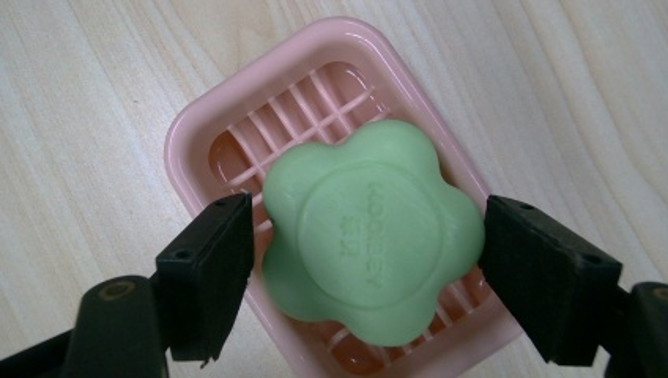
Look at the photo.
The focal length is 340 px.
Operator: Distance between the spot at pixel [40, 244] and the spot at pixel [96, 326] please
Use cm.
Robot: 12.9 centimeters
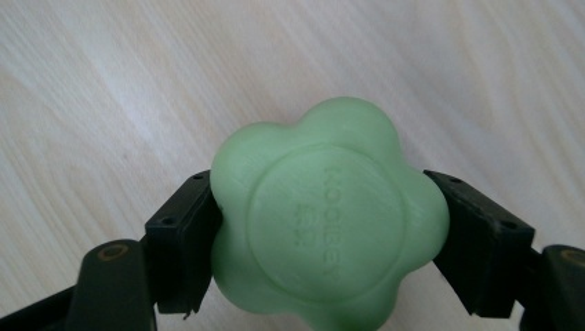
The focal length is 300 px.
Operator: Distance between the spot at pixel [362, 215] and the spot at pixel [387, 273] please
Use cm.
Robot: 1.6 centimeters
